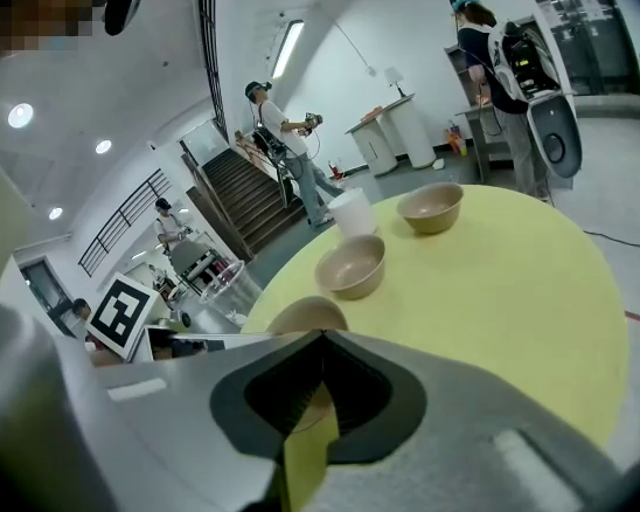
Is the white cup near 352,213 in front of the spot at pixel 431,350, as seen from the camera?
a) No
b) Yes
a) No
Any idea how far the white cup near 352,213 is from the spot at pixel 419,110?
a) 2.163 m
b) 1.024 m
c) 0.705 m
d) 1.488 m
a) 2.163 m
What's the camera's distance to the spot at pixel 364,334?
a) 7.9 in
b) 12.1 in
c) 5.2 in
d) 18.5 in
a) 7.9 in
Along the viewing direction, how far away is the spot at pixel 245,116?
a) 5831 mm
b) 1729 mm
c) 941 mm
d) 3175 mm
d) 3175 mm
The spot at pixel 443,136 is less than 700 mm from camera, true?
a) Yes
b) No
b) No
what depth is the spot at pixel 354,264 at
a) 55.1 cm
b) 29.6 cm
b) 29.6 cm
